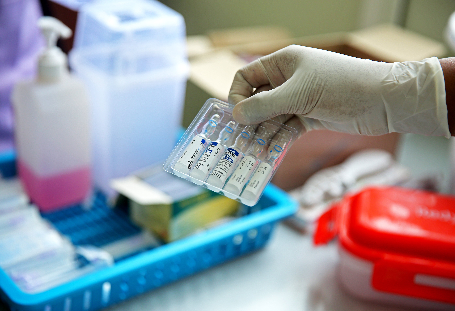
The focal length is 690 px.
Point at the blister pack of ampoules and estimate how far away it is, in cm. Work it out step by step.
Location: (229, 153)
Opposite edges: (172, 150), (285, 154)
Apparent size = sqrt((285 - 172)**2 + (154 - 150)**2) = 113 px
True size ~ 9.5 cm
Distance = focal length * true size / apparent size = 690 * 9.5 / 113 = 58.0 cm
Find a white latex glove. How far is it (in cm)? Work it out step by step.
Location: (341, 92)
Opposite edges: (230, 87), (443, 100)
Apparent size = sqrt((443 - 230)**2 + (100 - 87)**2) = 213 px
True size ~ 17.6 cm
Distance = focal length * true size / apparent size = 690 * 17.6 / 213 = 57.0 cm
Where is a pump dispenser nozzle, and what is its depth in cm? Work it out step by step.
Location: (52, 51)
Opposite edges: (51, 82), (53, 17)
Apparent size = sqrt((53 - 51)**2 + (82 - 17)**2) = 65 px
True size ~ 6.5 cm
Distance = focal length * true size / apparent size = 690 * 6.5 / 65 = 69.0 cm
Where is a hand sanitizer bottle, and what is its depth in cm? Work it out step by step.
Location: (53, 127)
Opposite edges: (48, 16), (55, 208)
Apparent size = sqrt((55 - 48)**2 + (208 - 16)**2) = 192 px
True size ~ 20.1 cm
Distance = focal length * true size / apparent size = 690 * 20.1 / 192 = 72.2 cm
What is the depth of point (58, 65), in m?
0.698
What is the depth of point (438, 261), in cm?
67.2
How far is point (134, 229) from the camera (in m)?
0.752
